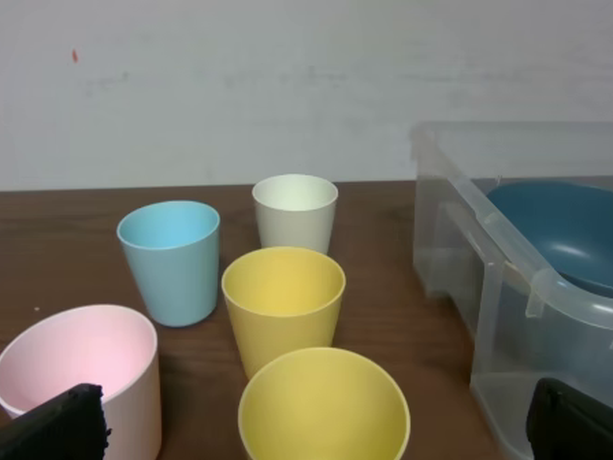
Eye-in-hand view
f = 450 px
After img = np.fliplr(img), which side of the pink cup near (90,344) is the yellow cup near (282,282) on, left or right?
=> left
From the camera's spot, on which side of the pink cup near (90,344) should I tell someone to look for the yellow cup near (282,282), right or left?
=> right
Scanning the photo bottom row first and moving up, which gets encountered earlier, the light blue cup near (166,232) or the pink cup near (90,344)?
=> the pink cup
